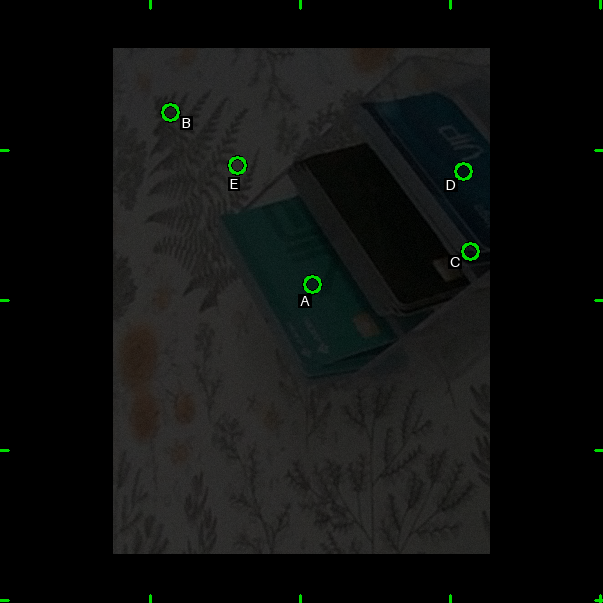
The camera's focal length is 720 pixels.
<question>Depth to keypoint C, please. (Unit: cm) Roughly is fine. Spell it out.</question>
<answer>Twenty-seven centimetres.</answer>
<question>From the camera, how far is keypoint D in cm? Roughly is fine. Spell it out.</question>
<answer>Thirty centimetres.</answer>
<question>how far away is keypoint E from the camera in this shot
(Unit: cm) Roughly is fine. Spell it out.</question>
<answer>Forty-four centimetres.</answer>
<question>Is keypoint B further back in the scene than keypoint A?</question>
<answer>Yes.</answer>
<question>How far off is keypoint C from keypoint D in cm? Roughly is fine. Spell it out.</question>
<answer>Four centimetres.</answer>
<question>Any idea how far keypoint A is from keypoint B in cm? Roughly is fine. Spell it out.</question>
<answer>Twenty-three centimetres.</answer>
